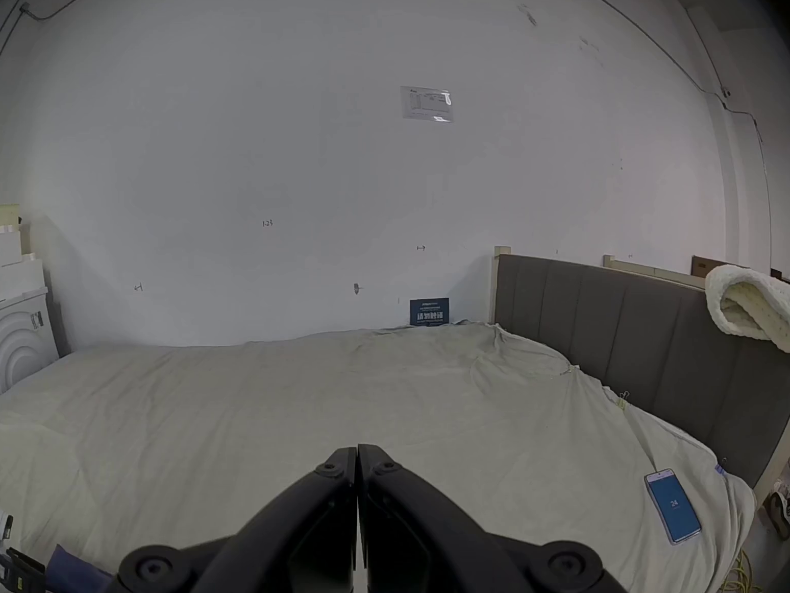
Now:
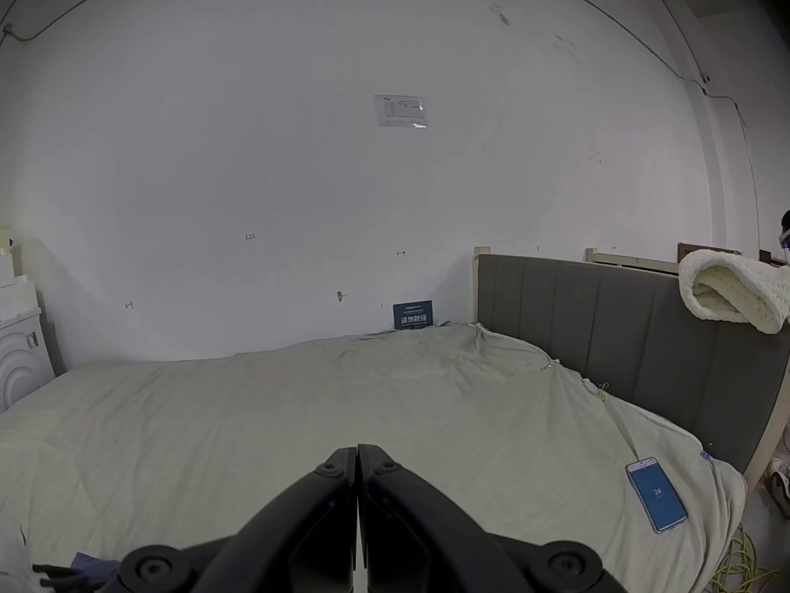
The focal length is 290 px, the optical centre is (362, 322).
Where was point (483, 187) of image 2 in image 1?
[506, 186]
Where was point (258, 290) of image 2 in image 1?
[273, 279]
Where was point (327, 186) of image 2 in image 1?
[349, 176]
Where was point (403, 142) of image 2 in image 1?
[428, 136]
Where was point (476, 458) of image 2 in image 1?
[499, 462]
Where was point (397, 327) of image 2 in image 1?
[413, 323]
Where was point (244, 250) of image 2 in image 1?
[260, 237]
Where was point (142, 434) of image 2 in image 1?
[148, 422]
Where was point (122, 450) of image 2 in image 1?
[126, 438]
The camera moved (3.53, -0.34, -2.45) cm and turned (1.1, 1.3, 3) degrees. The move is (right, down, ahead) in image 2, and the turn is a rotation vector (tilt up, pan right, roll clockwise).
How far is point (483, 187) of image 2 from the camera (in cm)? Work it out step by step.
Same point in image 1: (506, 186)
Lens distortion: too large to triangulate
Estimated depth: about 116.3 cm
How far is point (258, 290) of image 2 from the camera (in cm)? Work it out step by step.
Same point in image 1: (273, 279)
Lens distortion: small
Without the rotation = (273, 279) rotated by (-1.1, -1.3, -3) degrees = (264, 289)
Parallax in x = 264 - 258 = 6 px, too small to triangulate
Estimated depth: about 113.1 cm
